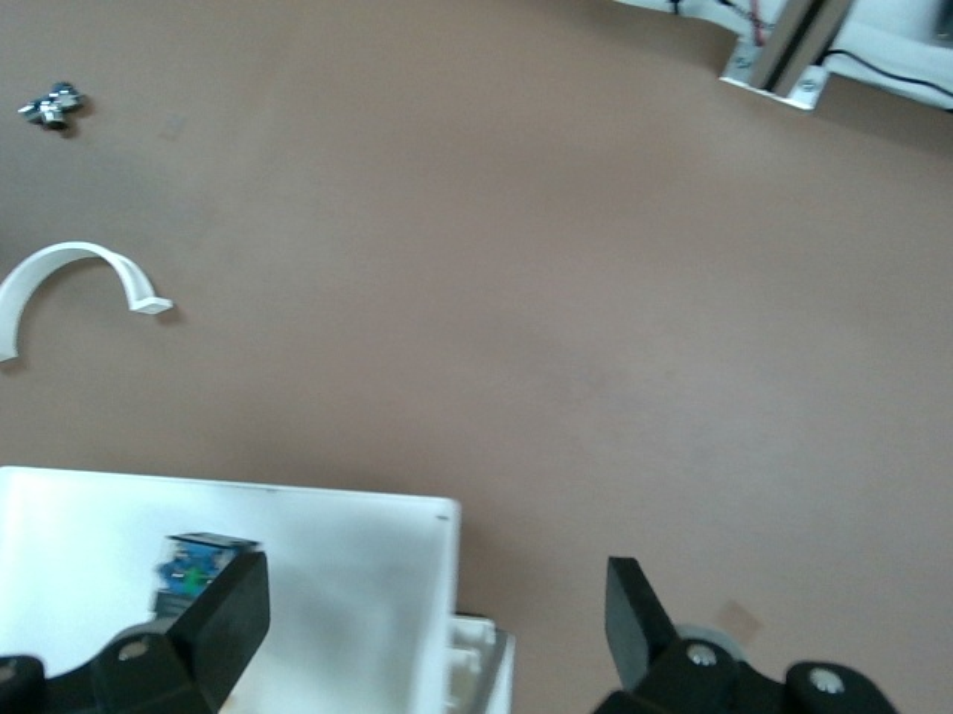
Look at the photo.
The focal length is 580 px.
Estimate how far the button at [194, 563] sits to the left or right of the gripper tips.
(A) 12.2 centimetres right (B) 12.2 centimetres left
Answer:
B
What is the forward (approach-axis) distance from the jaw tips to the button at [194, 563]?
(A) 6.2 centimetres (B) 10.0 centimetres (C) 3.9 centimetres (D) 2.4 centimetres
Answer:
B
